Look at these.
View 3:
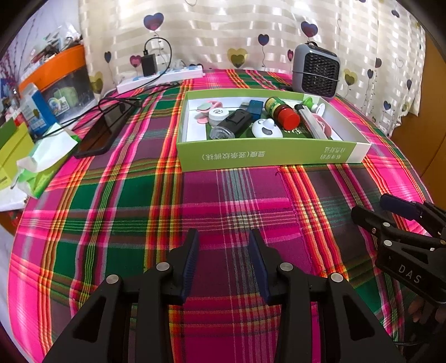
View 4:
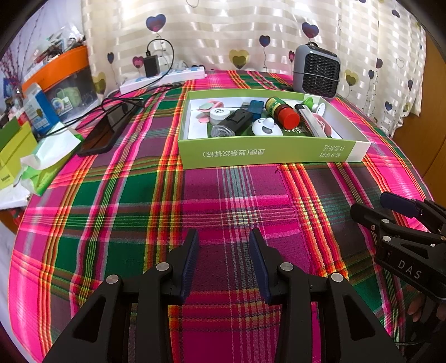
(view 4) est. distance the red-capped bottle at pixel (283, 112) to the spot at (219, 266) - 7.9 inches
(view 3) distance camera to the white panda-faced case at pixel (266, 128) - 7.1 inches
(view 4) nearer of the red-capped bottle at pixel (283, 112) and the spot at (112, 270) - the spot at (112, 270)
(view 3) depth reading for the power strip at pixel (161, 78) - 14.9 inches
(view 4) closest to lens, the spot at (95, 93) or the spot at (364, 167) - the spot at (364, 167)
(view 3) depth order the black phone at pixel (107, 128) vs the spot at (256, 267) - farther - the black phone at pixel (107, 128)
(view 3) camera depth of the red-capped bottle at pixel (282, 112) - 8.0 inches
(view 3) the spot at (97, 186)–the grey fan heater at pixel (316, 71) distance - 17.2 inches
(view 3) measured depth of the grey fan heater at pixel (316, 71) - 10.3 inches
